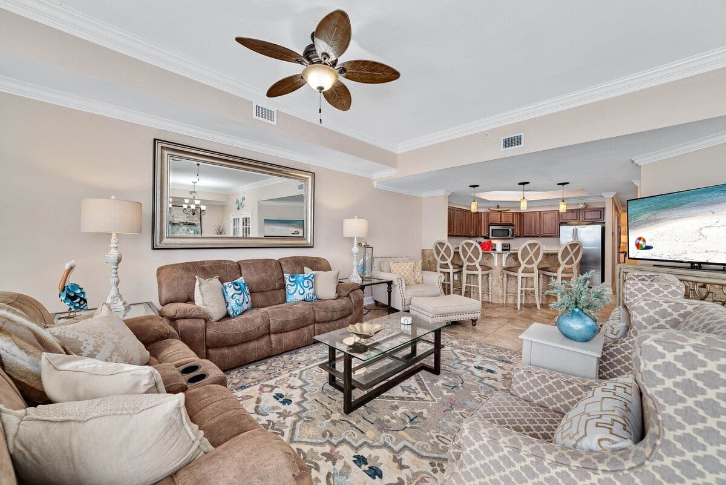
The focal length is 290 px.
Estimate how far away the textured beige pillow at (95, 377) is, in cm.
86.2
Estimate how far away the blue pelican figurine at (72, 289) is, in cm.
195.7
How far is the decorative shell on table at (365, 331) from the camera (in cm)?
246.3
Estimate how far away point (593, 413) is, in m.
0.90
